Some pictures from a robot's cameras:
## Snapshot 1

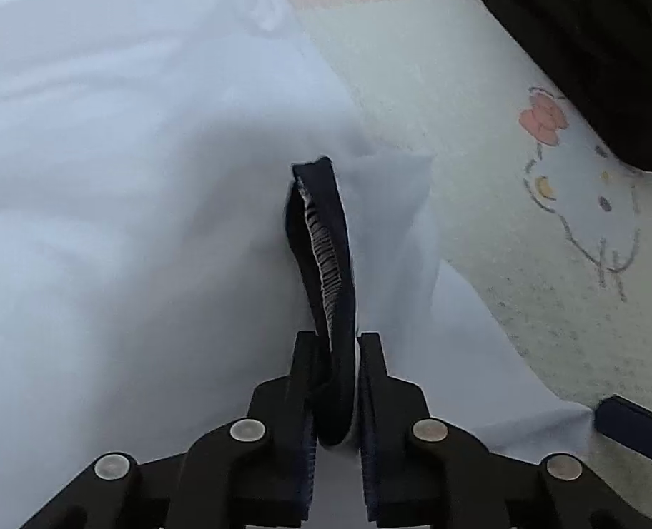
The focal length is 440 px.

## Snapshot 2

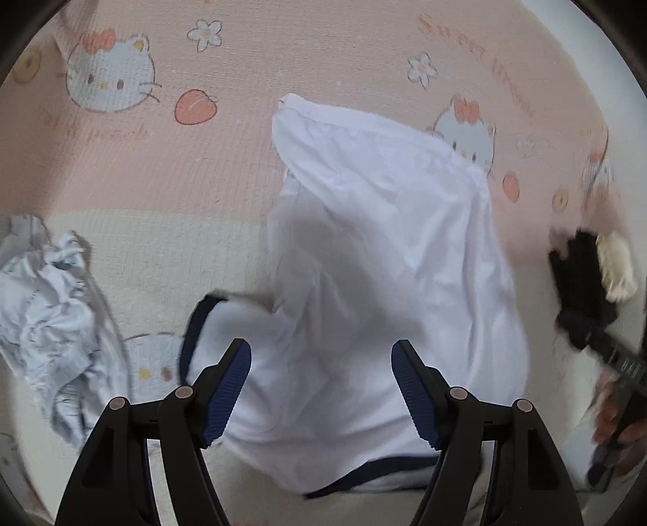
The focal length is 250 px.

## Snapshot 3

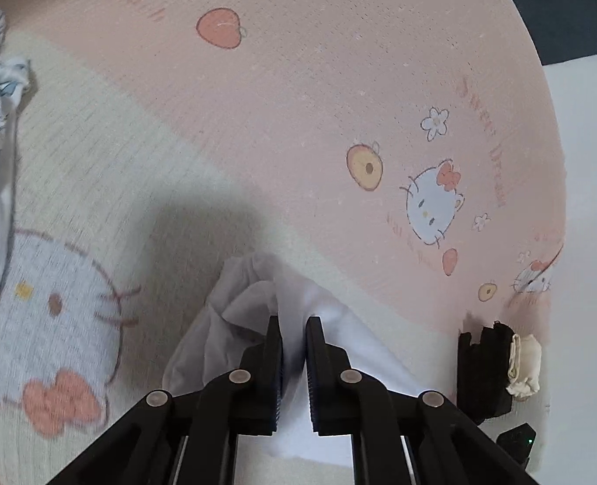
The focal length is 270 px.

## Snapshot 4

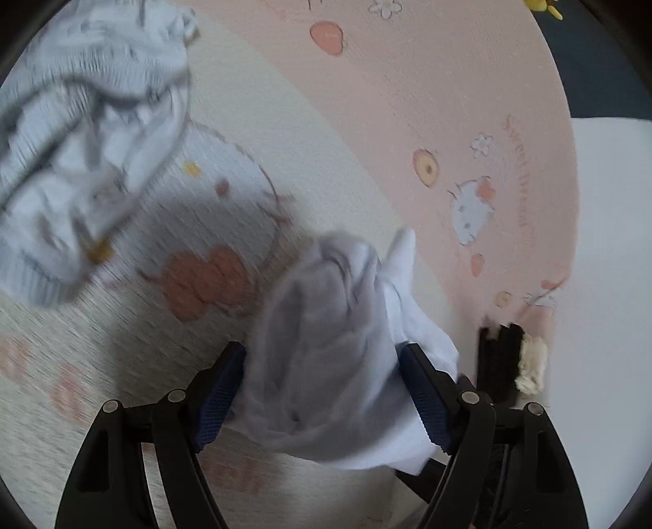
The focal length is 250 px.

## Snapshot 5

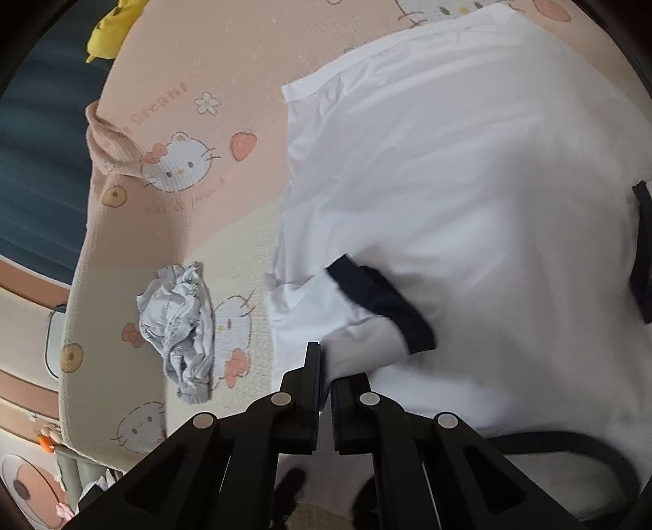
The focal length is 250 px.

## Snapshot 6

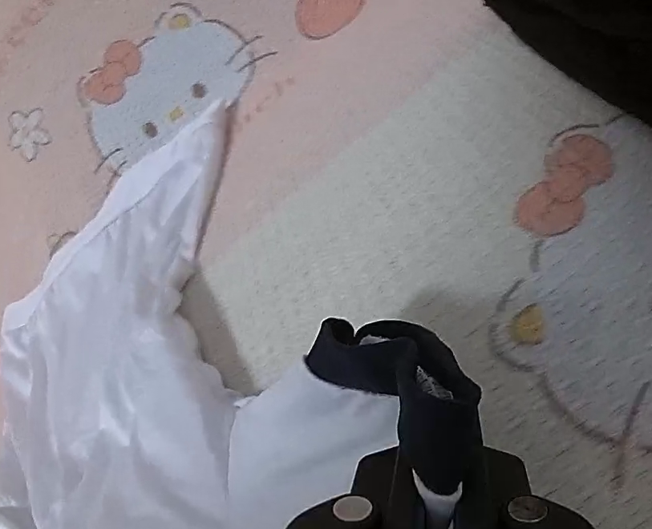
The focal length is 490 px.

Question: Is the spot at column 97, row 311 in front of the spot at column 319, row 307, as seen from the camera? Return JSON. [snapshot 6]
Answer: {"value": false}

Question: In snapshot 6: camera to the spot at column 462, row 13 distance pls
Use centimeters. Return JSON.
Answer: {"value_cm": 29.3}

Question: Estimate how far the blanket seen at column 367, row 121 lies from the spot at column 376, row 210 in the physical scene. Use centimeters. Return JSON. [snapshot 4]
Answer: {"value_cm": 11.1}

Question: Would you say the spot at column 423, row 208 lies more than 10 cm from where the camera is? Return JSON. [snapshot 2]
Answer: {"value": true}

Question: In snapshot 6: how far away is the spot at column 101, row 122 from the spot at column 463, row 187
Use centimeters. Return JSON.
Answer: {"value_cm": 39.4}

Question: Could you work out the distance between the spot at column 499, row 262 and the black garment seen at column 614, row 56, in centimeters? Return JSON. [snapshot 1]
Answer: {"value_cm": 18.1}

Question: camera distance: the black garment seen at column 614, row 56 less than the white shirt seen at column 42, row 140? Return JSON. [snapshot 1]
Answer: {"value": false}

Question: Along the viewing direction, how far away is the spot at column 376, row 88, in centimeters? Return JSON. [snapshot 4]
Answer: {"value_cm": 28.0}

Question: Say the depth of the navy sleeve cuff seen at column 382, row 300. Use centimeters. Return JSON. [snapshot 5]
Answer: {"value_cm": 11.8}

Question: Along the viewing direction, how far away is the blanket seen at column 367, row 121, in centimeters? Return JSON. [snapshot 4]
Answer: {"value_cm": 22.7}

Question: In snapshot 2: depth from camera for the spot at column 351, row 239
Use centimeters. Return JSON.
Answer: {"value_cm": 25.1}

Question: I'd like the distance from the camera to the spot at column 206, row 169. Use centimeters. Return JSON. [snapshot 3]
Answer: {"value_cm": 19.8}

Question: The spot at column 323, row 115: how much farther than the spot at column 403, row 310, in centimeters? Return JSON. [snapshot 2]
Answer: {"value_cm": 6.8}

